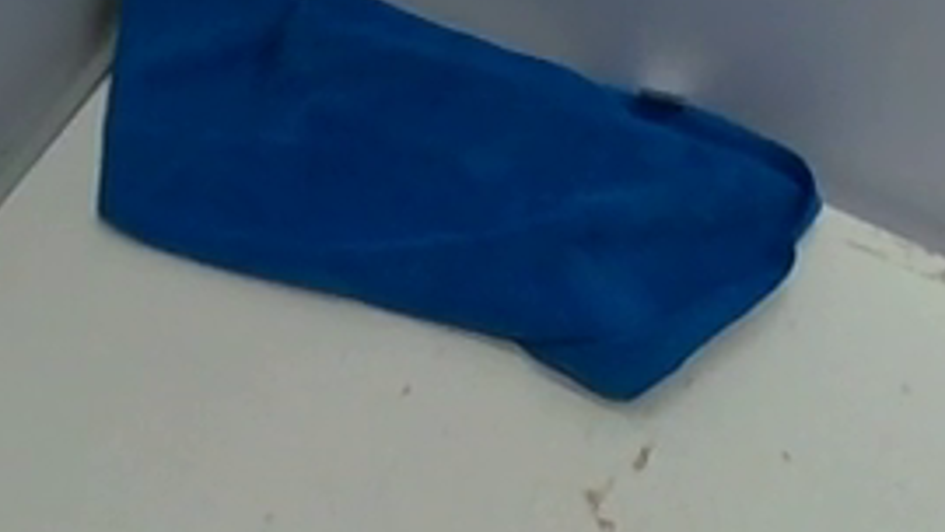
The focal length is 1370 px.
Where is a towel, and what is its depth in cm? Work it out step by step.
Location: (323, 138)
Edges: (113, 70), (770, 289)
Size in pixels = √((770 - 113)² + (289 - 70)²) = 693 px
Real size ≈ 32.9 cm
Distance = focal length · real size / size in pixels = 1370 · 32.9 / 693 = 65.0 cm
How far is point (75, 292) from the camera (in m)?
0.597
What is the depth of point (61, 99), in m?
0.661
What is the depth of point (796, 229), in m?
0.662
